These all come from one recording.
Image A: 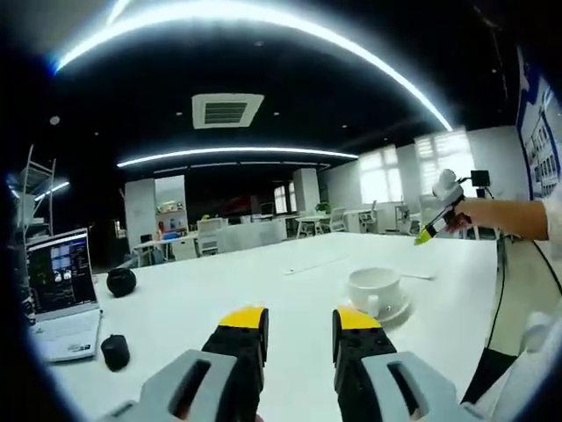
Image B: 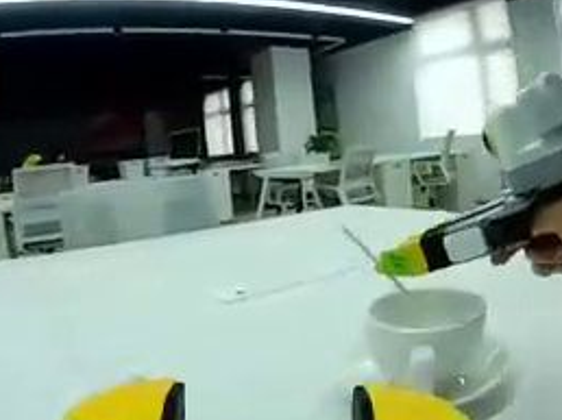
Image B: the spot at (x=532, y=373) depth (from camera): 34 cm
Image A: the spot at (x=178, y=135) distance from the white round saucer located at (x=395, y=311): 360 cm
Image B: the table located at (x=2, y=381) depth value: 39 cm
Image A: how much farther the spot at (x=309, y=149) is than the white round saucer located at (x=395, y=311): 420 cm
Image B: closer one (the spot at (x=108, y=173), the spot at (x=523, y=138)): the spot at (x=523, y=138)
